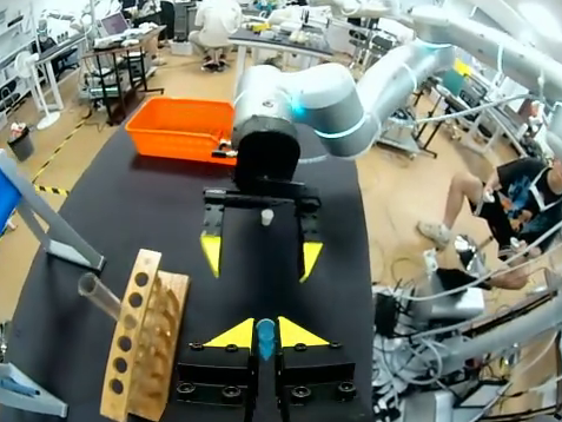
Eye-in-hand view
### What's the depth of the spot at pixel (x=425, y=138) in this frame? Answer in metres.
~2.488 metres

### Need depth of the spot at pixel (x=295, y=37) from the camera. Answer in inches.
~55.8 inches

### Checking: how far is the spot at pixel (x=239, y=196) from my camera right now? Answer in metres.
~0.284 metres

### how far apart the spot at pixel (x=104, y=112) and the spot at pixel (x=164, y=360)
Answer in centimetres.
~254.9 centimetres

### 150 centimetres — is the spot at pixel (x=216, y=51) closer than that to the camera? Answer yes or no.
no

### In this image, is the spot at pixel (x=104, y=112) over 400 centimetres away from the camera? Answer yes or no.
no

